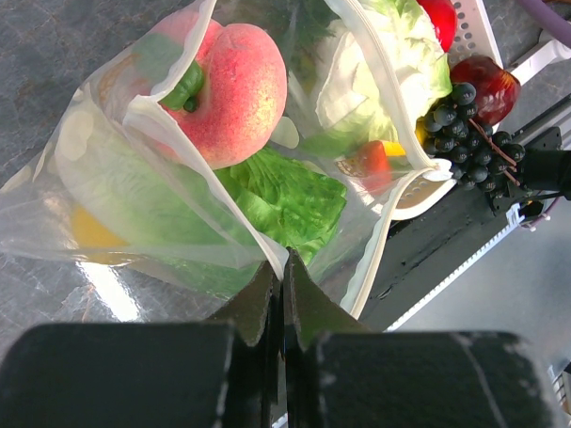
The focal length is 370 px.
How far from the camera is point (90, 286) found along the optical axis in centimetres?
33.0

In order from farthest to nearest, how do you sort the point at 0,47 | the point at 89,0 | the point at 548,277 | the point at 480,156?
the point at 548,277 > the point at 480,156 > the point at 89,0 > the point at 0,47

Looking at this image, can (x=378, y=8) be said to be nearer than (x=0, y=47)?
Yes

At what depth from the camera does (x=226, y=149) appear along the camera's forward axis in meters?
0.17

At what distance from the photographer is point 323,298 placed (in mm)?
97

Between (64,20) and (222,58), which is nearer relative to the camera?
(222,58)

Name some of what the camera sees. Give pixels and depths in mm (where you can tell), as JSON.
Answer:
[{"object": "lettuce", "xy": [286, 196], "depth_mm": 214}, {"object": "zip-top bag", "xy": [46, 218], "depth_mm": 304}, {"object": "yellow fruit", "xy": [93, 233]}]

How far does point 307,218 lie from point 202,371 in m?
0.19

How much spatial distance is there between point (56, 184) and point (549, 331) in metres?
0.86

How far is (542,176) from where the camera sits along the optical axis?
54.6cm

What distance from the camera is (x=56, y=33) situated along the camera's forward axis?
291 millimetres

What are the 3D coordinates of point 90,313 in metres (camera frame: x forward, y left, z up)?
(0.334, 0.177, -0.091)

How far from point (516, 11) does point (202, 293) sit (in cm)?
59.3

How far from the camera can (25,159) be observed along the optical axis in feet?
0.96

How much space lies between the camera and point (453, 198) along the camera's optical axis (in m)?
0.53

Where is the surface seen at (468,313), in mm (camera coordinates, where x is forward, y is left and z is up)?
(588, -295, -160)

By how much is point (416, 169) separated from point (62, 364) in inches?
8.67

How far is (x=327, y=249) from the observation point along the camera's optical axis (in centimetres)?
21.8
